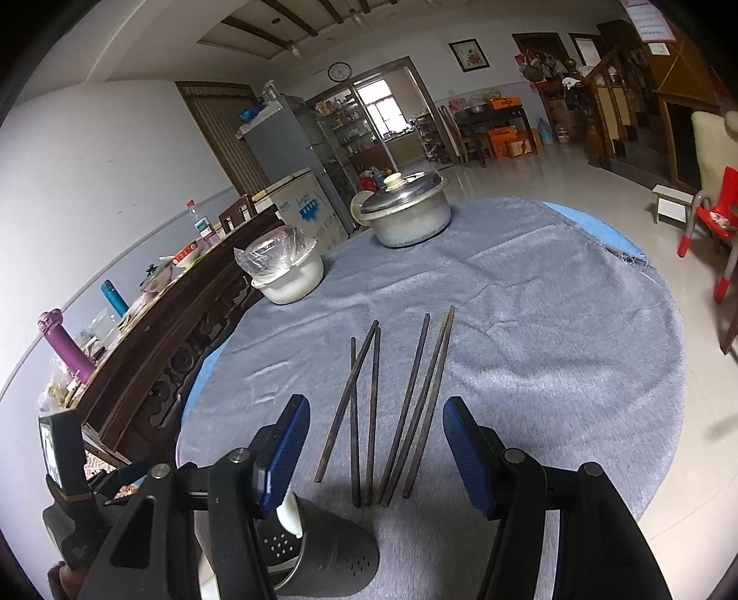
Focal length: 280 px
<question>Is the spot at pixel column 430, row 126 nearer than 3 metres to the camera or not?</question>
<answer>no</answer>
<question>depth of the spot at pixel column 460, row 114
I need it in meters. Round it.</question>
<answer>3.1 metres</answer>
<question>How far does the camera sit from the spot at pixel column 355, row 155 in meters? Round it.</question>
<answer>4.0 metres</answer>
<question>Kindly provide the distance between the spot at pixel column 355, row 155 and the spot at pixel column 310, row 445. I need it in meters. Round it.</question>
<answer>4.7 metres</answer>
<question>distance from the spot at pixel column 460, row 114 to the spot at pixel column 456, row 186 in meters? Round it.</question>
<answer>1.4 metres</answer>
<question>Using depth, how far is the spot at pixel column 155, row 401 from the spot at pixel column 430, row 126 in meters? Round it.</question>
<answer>5.1 metres</answer>
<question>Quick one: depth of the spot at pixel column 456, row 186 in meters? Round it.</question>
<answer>2.9 metres</answer>
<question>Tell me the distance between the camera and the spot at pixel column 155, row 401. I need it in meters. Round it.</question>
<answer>0.4 metres</answer>
